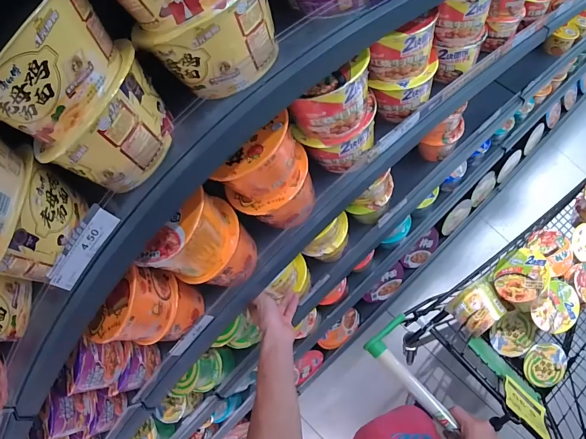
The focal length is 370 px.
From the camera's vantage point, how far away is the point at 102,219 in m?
0.323

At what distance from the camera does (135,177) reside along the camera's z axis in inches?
13.29

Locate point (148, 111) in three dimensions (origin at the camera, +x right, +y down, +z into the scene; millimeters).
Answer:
(-139, -101, 313)

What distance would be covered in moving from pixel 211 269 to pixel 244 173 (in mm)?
151

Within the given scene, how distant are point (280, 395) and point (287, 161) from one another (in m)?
0.334

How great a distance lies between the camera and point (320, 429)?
1328 mm

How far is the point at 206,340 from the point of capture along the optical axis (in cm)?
62.4

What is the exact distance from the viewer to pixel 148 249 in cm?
43.1

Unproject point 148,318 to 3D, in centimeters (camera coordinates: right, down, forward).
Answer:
(-20.4, 12.4, 46.1)

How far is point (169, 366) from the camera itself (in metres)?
0.590

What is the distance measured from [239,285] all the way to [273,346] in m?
0.113

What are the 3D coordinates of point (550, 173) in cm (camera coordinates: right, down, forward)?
(118.1, -25.7, 139.9)

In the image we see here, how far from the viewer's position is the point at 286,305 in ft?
2.412

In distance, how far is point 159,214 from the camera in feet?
1.170

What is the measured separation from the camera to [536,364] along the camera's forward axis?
77.8 cm
